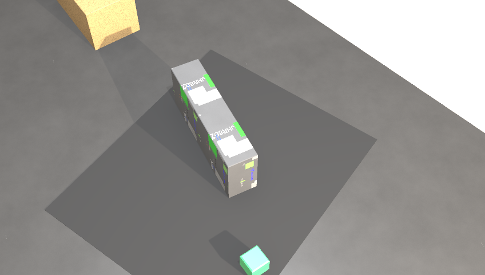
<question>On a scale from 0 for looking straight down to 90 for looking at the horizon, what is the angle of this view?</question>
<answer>36 degrees</answer>
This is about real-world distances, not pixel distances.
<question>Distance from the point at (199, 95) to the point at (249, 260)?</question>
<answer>22.8 cm</answer>
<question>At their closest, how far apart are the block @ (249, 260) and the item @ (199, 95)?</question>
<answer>8.7 cm</answer>
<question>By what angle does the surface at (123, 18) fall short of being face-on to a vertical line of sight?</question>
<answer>90 degrees</answer>
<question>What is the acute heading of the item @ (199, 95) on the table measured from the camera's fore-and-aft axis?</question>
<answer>27 degrees</answer>
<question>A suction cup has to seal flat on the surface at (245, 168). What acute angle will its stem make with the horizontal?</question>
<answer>0 degrees</answer>
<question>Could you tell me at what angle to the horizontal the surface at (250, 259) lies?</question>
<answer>0 degrees</answer>
